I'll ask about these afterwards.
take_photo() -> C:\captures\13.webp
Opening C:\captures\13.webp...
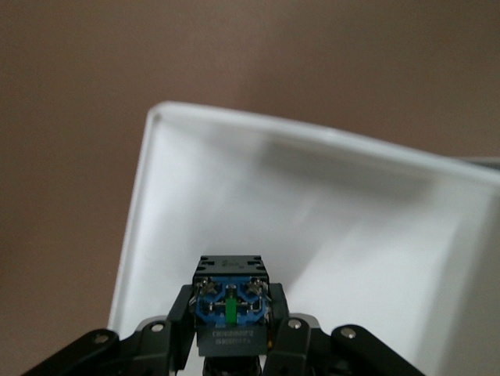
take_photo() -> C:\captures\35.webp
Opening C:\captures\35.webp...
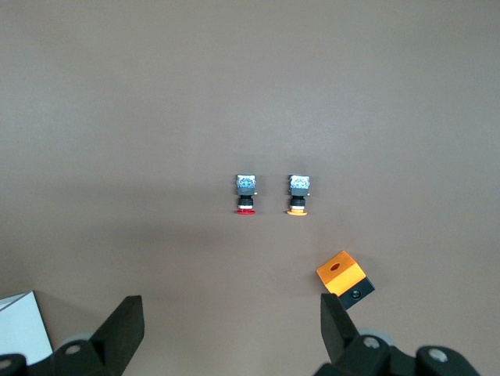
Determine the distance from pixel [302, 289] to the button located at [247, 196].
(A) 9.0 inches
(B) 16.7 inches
(A)
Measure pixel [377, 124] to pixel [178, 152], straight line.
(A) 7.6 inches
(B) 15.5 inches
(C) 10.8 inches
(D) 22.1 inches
(B)
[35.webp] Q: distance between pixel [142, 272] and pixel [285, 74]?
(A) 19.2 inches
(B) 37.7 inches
(A)
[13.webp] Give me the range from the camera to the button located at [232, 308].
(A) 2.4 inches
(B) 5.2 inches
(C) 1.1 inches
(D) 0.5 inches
(B)
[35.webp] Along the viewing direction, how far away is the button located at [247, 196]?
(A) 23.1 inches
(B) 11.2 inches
(A)
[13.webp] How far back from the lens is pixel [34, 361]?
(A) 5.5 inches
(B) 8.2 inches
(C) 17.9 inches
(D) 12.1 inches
(D)
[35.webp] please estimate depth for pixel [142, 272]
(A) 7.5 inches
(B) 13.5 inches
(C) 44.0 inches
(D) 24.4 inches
(D)
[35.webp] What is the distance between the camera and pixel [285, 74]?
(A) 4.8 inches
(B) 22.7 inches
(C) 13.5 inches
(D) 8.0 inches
(B)
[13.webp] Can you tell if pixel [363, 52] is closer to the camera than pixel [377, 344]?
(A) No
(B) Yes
(A)
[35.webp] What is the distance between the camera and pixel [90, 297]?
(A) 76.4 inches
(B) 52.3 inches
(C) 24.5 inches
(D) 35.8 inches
(C)
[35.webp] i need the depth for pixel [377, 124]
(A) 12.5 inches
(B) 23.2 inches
(B)
